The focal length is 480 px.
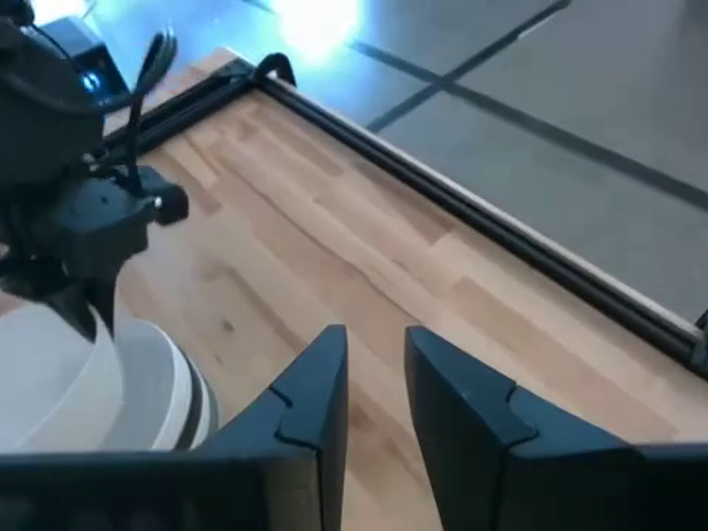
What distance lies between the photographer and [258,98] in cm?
78.6

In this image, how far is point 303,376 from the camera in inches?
3.06

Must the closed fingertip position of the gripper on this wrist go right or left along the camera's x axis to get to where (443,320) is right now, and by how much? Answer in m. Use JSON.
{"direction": "right", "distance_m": 0.081}

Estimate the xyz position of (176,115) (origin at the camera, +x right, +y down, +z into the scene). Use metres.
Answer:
(-0.287, -0.241, 0.765)

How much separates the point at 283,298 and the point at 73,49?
198.6 cm

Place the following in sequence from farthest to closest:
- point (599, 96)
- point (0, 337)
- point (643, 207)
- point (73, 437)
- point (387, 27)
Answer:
1. point (387, 27)
2. point (599, 96)
3. point (643, 207)
4. point (0, 337)
5. point (73, 437)

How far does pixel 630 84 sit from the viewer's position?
1979 mm

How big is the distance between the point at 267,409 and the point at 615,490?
0.140 ft

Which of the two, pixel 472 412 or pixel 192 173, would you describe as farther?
pixel 192 173

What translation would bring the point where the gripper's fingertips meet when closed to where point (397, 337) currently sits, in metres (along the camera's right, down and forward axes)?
(0.035, 0.052, 0.368)

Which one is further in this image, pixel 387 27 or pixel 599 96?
pixel 387 27

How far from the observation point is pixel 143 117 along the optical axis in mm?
768

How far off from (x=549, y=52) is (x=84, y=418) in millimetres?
2446

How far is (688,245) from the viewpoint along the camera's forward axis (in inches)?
57.90

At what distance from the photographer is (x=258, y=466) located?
34 mm

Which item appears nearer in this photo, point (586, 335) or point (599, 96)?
point (586, 335)

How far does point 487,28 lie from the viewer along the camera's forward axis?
7.992 ft

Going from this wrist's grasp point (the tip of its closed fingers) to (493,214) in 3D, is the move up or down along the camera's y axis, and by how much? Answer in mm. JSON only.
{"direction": "up", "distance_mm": 75}

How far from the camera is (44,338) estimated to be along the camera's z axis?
338 millimetres

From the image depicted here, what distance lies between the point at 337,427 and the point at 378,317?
422mm

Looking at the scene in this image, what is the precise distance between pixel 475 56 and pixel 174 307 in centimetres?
217.8

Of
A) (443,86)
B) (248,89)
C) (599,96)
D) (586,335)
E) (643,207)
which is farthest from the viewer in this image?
(443,86)

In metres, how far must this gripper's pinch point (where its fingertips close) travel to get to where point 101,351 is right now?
0.261

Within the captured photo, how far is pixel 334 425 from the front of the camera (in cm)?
6.9

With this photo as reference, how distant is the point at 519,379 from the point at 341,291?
0.199 meters

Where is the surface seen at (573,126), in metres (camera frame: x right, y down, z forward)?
(0.850, -0.542, 1.882)

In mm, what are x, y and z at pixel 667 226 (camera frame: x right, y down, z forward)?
(983, -123, 1524)
